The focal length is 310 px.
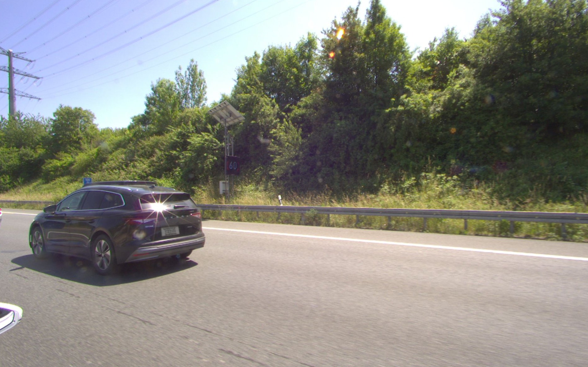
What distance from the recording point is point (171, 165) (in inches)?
1023

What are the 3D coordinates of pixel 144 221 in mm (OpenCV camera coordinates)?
(-2616, 643, 5340)

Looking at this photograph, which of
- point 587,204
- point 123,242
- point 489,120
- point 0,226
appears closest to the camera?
point 123,242

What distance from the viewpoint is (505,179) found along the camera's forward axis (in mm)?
13832

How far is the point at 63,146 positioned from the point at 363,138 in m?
46.7

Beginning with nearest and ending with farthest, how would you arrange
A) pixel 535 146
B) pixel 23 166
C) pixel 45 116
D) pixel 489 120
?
pixel 535 146
pixel 489 120
pixel 23 166
pixel 45 116

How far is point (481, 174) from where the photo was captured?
14422 mm

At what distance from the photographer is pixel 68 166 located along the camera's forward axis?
40.1 metres

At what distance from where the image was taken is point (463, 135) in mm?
16668

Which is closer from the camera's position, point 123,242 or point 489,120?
point 123,242

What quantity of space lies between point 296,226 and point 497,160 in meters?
10.4

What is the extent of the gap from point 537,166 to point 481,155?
2.36 meters

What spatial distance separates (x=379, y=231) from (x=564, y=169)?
873cm

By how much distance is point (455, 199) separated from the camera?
13744 mm

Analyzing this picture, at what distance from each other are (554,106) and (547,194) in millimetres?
4305

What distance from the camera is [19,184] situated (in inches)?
1786

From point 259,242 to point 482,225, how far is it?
787 cm

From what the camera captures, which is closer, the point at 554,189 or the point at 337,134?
the point at 554,189

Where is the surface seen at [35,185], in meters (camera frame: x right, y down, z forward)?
(-34.61, 0.34, 40.87)

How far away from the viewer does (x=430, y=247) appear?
319 inches

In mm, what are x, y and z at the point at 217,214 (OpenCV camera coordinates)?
(-4313, 1697, 17249)

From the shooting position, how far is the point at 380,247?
8232 millimetres
